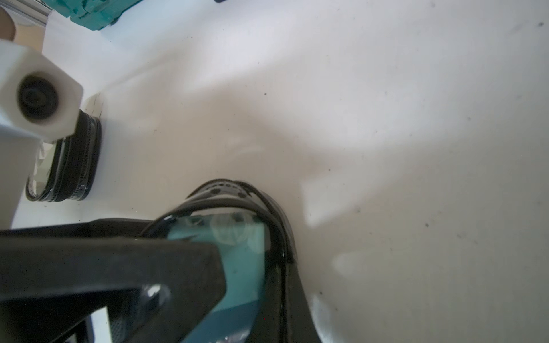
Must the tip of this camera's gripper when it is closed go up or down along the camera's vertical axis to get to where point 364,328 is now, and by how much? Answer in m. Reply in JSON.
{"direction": "down", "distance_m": 0.019}

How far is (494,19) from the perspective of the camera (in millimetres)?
80

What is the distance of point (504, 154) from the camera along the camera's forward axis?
74mm

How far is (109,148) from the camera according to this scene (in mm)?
221

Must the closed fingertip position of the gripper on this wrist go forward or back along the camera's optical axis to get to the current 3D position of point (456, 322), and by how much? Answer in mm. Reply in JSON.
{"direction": "back", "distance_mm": 19}

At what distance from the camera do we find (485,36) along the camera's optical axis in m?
0.080

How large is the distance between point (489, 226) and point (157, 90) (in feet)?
0.805

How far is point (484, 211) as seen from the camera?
0.244ft

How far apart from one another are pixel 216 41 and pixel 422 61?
0.469ft

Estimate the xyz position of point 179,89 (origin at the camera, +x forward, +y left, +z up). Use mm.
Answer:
(170, 88, 65)

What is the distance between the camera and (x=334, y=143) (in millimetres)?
102

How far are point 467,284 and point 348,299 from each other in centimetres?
4.8

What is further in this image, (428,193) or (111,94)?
(111,94)

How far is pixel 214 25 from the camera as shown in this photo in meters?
0.159

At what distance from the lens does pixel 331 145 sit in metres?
0.103

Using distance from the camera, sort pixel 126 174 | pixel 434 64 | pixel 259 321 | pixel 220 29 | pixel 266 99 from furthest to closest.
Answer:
pixel 126 174, pixel 220 29, pixel 266 99, pixel 434 64, pixel 259 321

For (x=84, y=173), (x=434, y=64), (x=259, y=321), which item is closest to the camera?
(x=259, y=321)

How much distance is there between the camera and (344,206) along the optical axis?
0.098 meters

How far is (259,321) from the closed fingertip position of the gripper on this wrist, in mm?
33

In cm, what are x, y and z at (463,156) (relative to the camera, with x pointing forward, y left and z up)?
(7.9, -7.6, 0.4)

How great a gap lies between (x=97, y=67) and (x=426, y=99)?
0.378 m

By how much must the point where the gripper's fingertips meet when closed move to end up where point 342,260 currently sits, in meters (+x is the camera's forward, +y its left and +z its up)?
(0.002, -0.031, 0.007)

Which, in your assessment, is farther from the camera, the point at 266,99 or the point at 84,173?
the point at 84,173

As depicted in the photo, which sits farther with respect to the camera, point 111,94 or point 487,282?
point 111,94

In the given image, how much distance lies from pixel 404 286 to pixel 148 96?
0.805ft

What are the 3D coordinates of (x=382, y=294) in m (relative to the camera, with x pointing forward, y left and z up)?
(0.088, -0.047, -0.054)

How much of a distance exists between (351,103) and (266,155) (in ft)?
0.180
